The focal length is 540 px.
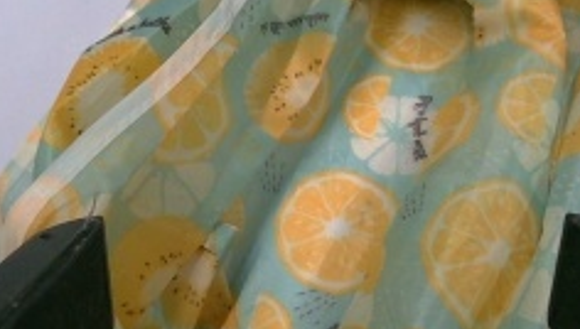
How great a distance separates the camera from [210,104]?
180mm

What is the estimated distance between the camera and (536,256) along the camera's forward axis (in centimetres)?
16.2

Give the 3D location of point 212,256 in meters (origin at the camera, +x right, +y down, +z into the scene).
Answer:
(-0.028, 0.034, 0.190)

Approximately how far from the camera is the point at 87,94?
16.2 cm

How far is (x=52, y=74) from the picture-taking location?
26.9 cm

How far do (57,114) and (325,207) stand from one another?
0.114 metres

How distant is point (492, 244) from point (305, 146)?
0.094 metres

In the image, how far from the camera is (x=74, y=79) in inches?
6.47

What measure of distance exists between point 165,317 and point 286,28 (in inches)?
4.60

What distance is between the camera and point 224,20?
181mm

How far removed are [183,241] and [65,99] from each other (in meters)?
0.059

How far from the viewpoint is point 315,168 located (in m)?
0.235

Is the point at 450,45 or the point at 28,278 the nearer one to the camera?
the point at 28,278

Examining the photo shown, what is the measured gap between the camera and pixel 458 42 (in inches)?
10.04

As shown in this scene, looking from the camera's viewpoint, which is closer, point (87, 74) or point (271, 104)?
point (87, 74)

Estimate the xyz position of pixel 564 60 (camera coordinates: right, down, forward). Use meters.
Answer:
(0.104, -0.039, 0.210)

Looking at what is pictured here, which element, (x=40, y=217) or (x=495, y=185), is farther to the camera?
(x=495, y=185)
